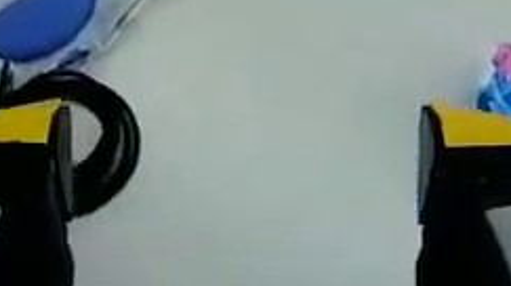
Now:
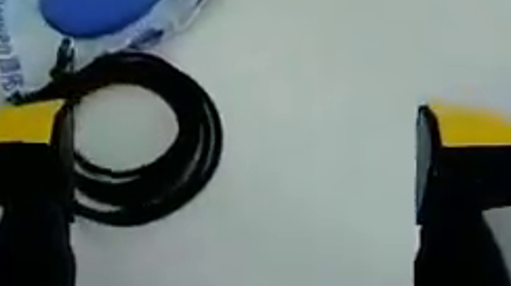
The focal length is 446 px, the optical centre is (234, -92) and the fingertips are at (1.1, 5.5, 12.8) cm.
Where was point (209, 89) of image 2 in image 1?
[128, 100]
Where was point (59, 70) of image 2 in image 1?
[1, 90]
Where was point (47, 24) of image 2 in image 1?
out of view
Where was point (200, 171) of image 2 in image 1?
[119, 174]
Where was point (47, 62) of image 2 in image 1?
out of view
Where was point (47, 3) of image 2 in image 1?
out of view
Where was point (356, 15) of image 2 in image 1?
[258, 31]
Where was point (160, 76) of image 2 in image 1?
[86, 91]
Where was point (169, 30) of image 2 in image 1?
[93, 51]
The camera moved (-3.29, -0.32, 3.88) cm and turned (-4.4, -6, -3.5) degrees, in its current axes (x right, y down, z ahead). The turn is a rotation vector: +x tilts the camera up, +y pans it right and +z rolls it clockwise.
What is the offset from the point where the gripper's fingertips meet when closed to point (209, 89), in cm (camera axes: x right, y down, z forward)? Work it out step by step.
Same point in image 1: (128, 100)
Lens distortion: too large to triangulate
Depth by eye ≈ 24.3 cm
Right of the camera ≈ -1.5 cm
Down from the camera ≈ 10.5 cm
Offset = (right, down, depth) - fingertips = (-1.5, 10.5, 24.3) - (1.1, 5.5, 12.8) = (-2.6, 5.0, 11.5) cm
Between the fingers? no
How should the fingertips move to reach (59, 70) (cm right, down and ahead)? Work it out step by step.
Same point in image 1: (1, 90)
Lens distortion: too large to triangulate
Depth by eye ≈ 24.6 cm
Right of the camera ≈ -10.8 cm
Down from the camera ≈ 10.0 cm
Offset = (right, down, depth) - fingertips = (-10.8, 10.0, 24.6) - (1.1, 5.5, 12.8) = (-11.9, 4.5, 11.8) cm
Between the fingers? no
